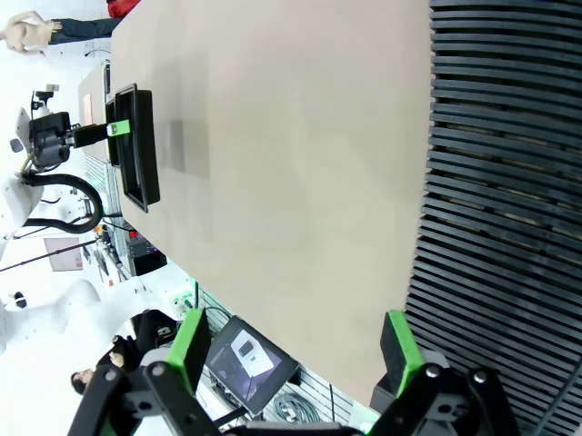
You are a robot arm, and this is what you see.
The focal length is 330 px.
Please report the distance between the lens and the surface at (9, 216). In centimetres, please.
42.3
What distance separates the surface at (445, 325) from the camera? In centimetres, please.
21.4
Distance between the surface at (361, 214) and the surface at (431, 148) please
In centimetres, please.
9.9
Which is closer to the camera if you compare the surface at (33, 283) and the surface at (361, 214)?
surface at (361, 214)
